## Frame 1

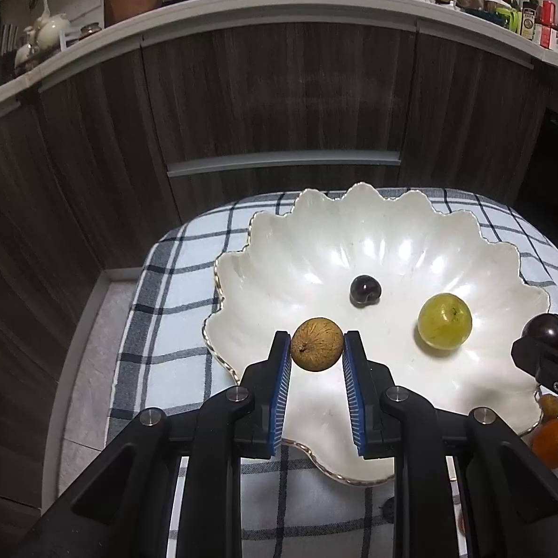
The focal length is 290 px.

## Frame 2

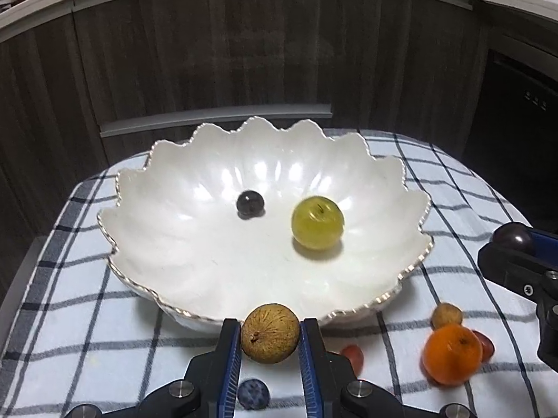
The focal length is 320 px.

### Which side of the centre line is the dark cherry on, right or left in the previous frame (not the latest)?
right

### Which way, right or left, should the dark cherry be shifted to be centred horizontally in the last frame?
left

